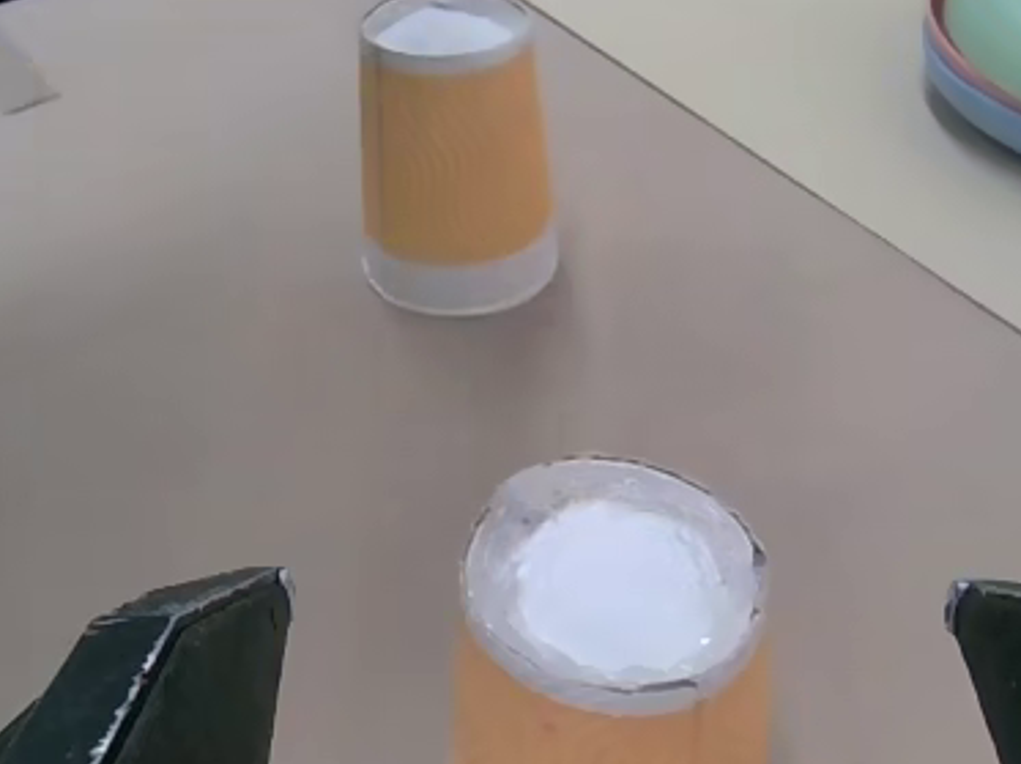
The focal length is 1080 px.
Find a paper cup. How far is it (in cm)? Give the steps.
Pixel: (458, 190)
Opposite edges: (362, 153), (542, 148)
Span in pixels = sqrt((542 - 362)**2 + (153 - 148)**2) = 180 px
Physical span ~ 6.0 cm
Depth = focal length * physical span / span in pixels = 1080 * 6.0 / 180 = 36.0 cm
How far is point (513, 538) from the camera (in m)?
0.196
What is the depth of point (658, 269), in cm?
39.6
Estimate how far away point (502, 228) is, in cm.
36.5
